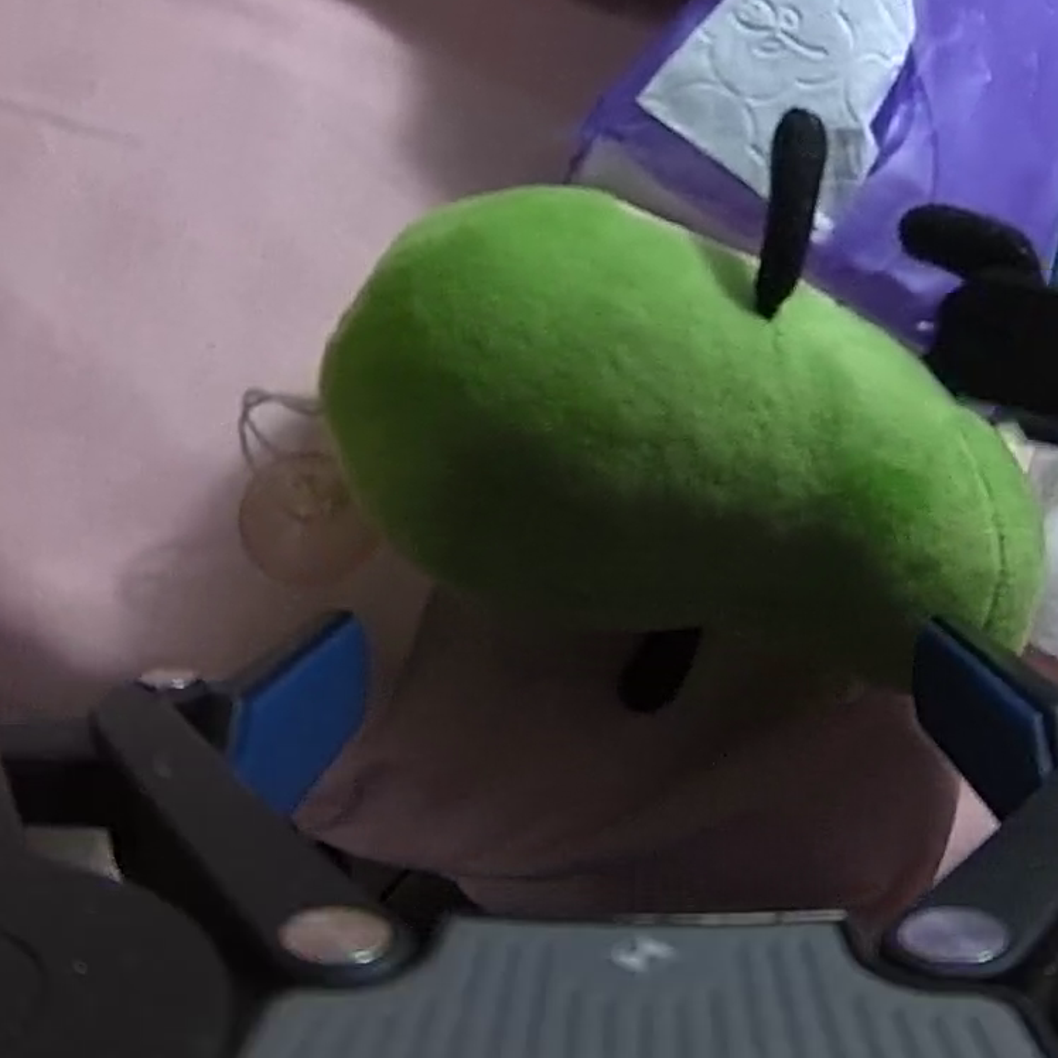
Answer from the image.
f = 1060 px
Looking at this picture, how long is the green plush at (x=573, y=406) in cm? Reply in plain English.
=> It's 12.3 centimetres long.
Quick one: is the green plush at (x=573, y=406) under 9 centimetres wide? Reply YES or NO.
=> YES
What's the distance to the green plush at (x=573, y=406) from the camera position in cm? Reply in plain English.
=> 15.3 centimetres from the camera.
